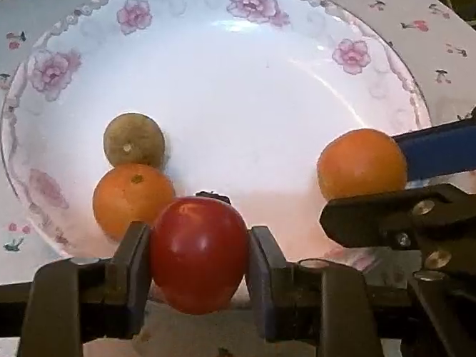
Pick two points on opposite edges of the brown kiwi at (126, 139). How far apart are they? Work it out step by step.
Real size ~ 2.6 cm
Edges: (102, 138), (165, 142)
Size in pixels = sqrt((165 - 102)**2 + (142 - 138)**2) = 63 px
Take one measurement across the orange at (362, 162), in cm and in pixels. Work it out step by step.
Real size ~ 3.1 cm
Edges: (316, 169), (404, 156)
Size in pixels = sqrt((404 - 316)**2 + (169 - 156)**2) = 89 px
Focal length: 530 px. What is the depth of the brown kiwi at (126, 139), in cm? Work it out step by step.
Depth = focal length * real size / size in pixels = 530 * 2.6 / 63 = 21.9 cm
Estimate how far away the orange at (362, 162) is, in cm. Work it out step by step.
Depth = focal length * real size / size in pixels = 530 * 3.1 / 89 = 18.5 cm
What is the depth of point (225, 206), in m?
0.142
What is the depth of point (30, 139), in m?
0.212
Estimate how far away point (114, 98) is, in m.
0.251
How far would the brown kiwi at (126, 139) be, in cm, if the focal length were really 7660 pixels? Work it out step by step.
Depth = focal length * real size / size in pixels = 7660 * 2.6 / 63 = 316.1 cm
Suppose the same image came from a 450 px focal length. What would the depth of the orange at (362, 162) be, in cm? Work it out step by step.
Depth = focal length * real size / size in pixels = 450 * 3.1 / 89 = 15.7 cm
